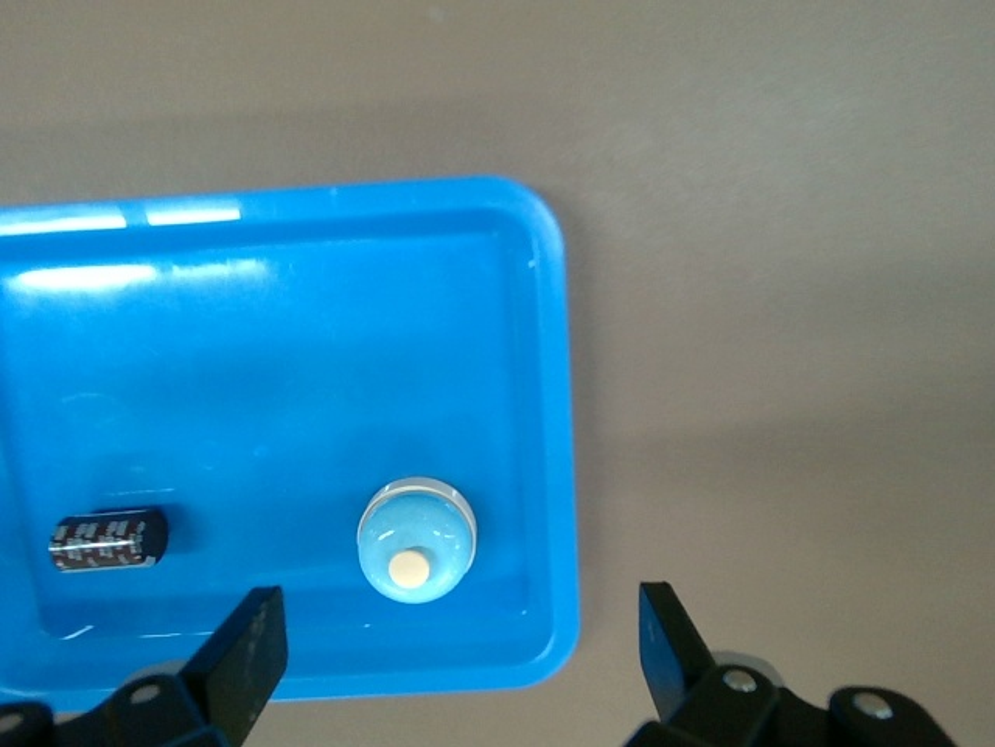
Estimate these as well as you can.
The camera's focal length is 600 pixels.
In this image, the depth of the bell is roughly 11.8 inches.
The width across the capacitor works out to 1.2 inches.
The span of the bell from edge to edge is 2.4 inches.
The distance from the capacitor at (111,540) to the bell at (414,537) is 6.2 inches.
